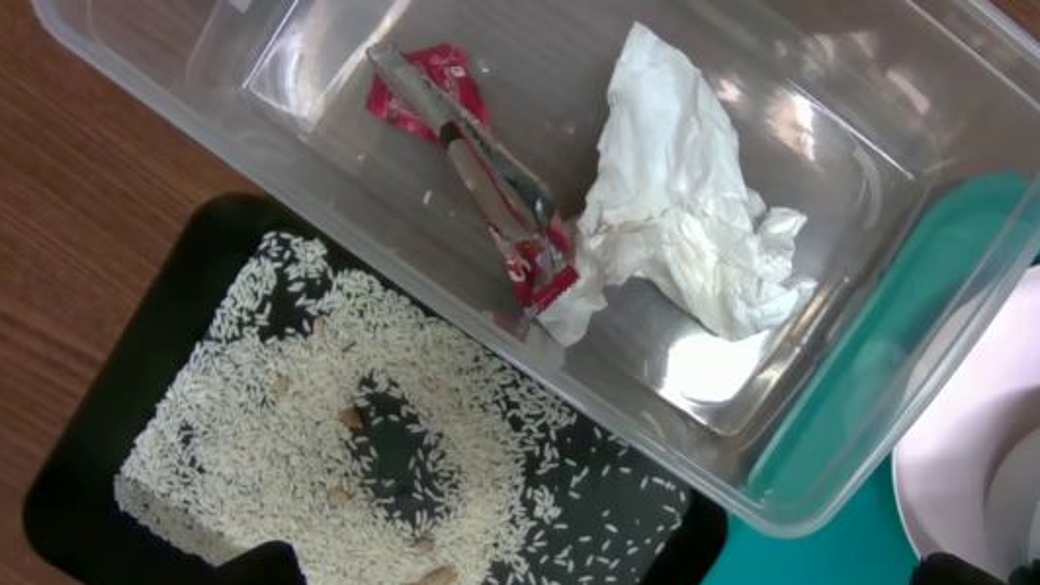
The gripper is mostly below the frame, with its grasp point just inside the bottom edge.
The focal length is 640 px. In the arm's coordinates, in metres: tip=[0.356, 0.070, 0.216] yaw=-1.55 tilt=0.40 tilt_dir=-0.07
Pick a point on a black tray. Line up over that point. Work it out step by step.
Black tray: at (88, 539)
Where the gripper would land: (590, 398)
Gap right in the picture ≈ -0.237 m
Gap up in the picture ≈ -0.067 m
Picture right, in the arm's axes = (cos(yaw), sin(yaw)) = (cos(-1.55), sin(-1.55)) = (0.021, -1.000)
Picture up, in the arm's axes = (-sin(yaw), cos(yaw)) = (1.000, 0.021)
Move = gap right · picture right + gap up · picture up = -0.237 · (0.021, -1.000) + (-0.067) · (1.000, 0.021) = (-0.072, 0.236) m
Goal = tip + move = (0.356, 0.070) + (-0.072, 0.236) = (0.284, 0.306) m
Distance to move = √((-0.072)² + 0.236²) = 0.247 m
Lined up before moving (within 0.02 m)? 0.247 ≥ 0.02, so no
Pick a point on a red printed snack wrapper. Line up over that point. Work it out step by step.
Red printed snack wrapper: at (440, 59)
Where the gripper would land: (590, 398)
Gap right in the picture ≈ -0.069 m
Gap up in the picture ≈ 0.154 m
Picture right, in the arm's axes = (cos(yaw), sin(yaw)) = (cos(-1.55), sin(-1.55)) = (0.021, -1.000)
Picture up, in the arm's axes = (-sin(yaw), cos(yaw)) = (1.000, 0.021)
Move = gap right · picture right + gap up · picture up = -0.069 · (0.021, -1.000) + 0.154 · (1.000, 0.021) = (0.153, 0.072) m
Goal = tip + move = (0.356, 0.070) + (0.153, 0.072) = (0.509, 0.142) m
Distance to move = √(0.153² + 0.072²) = 0.169 m
Lined up before moving (within 0.02 m)? 0.169 ≥ 0.02, so no
